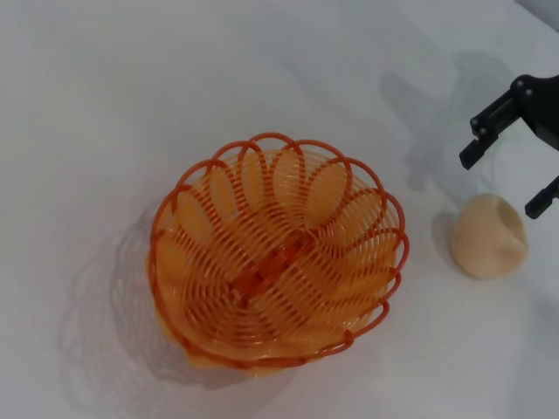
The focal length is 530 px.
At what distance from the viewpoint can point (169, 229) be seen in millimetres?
280

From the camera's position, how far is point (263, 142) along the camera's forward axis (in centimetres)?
38.5

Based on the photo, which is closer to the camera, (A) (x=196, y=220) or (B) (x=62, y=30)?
(A) (x=196, y=220)

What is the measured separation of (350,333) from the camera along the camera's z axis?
25.3cm

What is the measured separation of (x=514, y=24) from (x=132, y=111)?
1.828ft

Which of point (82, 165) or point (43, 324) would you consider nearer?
point (43, 324)

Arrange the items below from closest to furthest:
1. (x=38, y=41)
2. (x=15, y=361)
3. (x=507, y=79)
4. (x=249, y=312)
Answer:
(x=15, y=361) < (x=249, y=312) < (x=38, y=41) < (x=507, y=79)

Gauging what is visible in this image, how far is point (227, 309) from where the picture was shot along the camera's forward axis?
288 millimetres

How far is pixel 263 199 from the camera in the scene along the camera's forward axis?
1.101ft

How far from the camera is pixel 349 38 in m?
0.516

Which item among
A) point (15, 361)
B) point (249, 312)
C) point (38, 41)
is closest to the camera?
point (15, 361)

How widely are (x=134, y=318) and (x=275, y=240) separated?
97 mm

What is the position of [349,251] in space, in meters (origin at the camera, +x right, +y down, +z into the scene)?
(0.049, 0.026, 0.344)

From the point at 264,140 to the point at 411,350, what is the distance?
0.175 m

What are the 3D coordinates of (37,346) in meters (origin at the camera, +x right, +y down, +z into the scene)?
(-0.110, 0.062, 0.250)

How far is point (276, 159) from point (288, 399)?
14.4 centimetres

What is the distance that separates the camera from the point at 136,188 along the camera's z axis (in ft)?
1.055

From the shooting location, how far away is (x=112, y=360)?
10.20 inches

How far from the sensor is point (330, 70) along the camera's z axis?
473 mm

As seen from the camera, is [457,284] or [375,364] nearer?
[375,364]

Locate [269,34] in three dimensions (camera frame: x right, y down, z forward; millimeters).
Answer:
(-4, -155, 467)

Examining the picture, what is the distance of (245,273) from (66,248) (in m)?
0.097

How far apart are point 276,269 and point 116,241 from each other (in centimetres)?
9.3
